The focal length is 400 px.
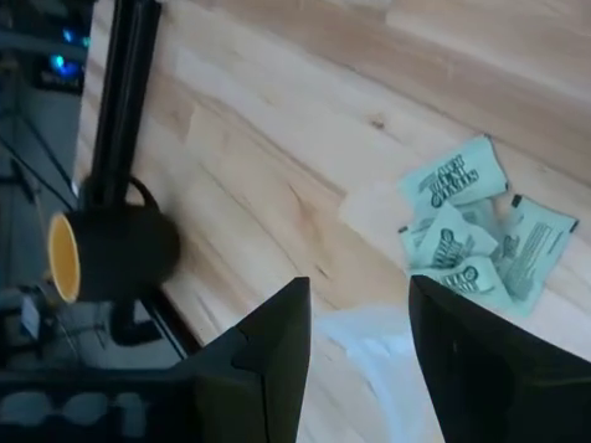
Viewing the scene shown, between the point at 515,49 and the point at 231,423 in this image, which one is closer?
the point at 231,423

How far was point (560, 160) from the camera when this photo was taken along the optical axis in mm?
191

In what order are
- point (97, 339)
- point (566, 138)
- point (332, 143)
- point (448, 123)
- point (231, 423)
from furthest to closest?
point (97, 339)
point (332, 143)
point (448, 123)
point (566, 138)
point (231, 423)

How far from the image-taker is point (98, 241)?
15.42 inches

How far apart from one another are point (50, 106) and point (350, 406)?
4.043 metres

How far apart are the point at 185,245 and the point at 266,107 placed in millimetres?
192

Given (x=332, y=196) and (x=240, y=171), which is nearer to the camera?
(x=332, y=196)

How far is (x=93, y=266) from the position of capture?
1.270ft

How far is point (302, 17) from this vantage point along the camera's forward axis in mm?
309

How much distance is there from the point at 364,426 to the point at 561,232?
19.5 centimetres

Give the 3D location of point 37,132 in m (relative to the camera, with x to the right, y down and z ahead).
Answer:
(-2.339, -0.815, 3.838)

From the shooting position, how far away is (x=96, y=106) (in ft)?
1.998

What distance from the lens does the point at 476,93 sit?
219mm

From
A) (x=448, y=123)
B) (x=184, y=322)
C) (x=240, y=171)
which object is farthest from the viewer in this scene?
(x=184, y=322)

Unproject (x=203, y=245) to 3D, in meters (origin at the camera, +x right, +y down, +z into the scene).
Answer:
(-0.096, 0.025, 0.431)

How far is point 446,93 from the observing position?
23.1 cm

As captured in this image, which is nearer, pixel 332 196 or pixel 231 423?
pixel 231 423

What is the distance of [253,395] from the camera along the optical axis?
5.2 centimetres

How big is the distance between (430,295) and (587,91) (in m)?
0.164

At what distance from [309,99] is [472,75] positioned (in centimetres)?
12.7

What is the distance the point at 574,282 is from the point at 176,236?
38.1cm

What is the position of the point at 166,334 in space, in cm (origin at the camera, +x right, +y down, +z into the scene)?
(-14.5, 12.8, 46.5)

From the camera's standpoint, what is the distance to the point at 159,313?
0.480 m
